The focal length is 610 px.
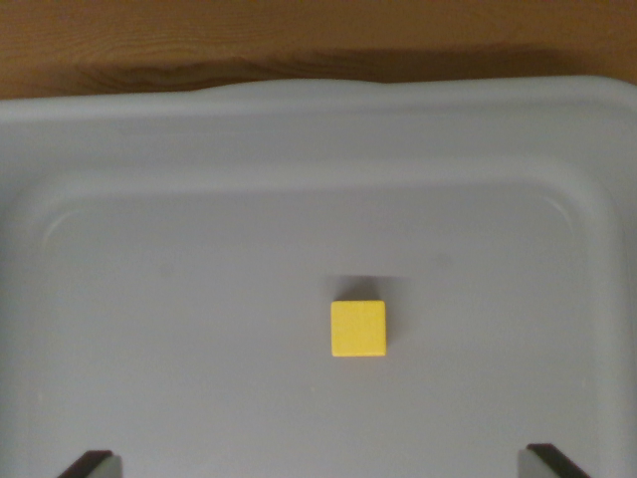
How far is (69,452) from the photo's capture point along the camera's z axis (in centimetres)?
53.3

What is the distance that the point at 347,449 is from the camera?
0.53 meters

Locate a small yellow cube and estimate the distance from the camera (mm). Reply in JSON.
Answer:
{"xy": [358, 328], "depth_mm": 491}

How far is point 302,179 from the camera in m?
0.54

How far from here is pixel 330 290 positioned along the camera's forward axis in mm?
534

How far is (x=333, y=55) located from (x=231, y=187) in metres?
0.15

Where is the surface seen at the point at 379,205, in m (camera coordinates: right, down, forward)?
(0.050, -0.035, 0.537)

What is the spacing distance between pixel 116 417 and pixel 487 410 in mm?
320

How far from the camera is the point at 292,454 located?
0.53 meters

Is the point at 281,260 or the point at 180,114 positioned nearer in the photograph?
the point at 180,114

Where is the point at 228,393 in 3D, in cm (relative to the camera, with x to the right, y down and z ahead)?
(-8.2, 12.9, 53.2)

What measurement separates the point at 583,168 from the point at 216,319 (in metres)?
0.34

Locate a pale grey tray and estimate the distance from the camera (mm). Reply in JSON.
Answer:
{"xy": [148, 219], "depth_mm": 545}

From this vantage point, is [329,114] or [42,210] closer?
[329,114]

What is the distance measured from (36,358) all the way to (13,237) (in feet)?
0.36

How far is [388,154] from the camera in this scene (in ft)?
1.77

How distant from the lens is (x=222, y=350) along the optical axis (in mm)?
535

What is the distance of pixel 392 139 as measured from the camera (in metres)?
0.54

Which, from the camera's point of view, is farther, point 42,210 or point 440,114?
point 42,210
